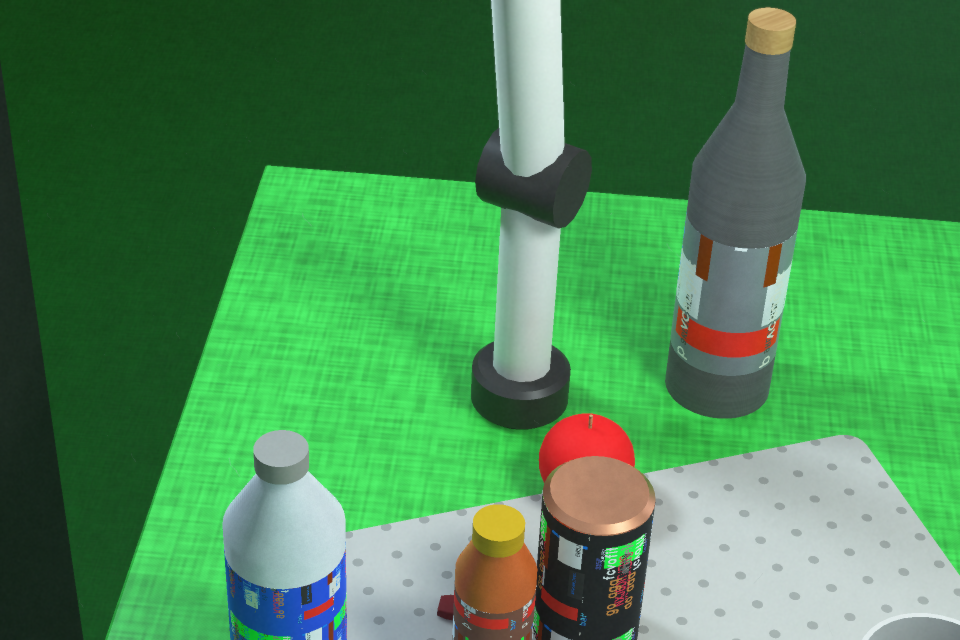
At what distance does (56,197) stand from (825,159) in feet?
4.157

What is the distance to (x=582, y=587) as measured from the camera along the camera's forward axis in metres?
1.075

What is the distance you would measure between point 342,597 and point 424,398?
28.4 cm

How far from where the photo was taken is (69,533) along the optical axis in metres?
2.330

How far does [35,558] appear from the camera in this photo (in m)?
1.752

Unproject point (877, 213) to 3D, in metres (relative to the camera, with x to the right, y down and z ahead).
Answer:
(0.642, -0.172, 2.962)

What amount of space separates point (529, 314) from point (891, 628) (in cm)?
33.2

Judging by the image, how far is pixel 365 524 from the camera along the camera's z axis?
121.5cm

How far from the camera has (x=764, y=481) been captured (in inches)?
49.62

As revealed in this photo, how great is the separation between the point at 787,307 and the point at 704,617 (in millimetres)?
339

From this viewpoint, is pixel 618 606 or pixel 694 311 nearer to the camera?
pixel 618 606

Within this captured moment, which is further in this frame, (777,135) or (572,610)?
(777,135)

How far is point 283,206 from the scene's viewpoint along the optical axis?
150.1cm

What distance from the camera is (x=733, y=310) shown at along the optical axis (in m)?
1.252

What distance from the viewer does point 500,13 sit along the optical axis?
1086 mm

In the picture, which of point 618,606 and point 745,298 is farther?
point 745,298

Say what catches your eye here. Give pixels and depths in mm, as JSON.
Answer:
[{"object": "can", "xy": [593, 550], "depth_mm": 1055}]

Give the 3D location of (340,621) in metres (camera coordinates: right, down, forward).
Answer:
(-0.081, 0.175, 1.064)
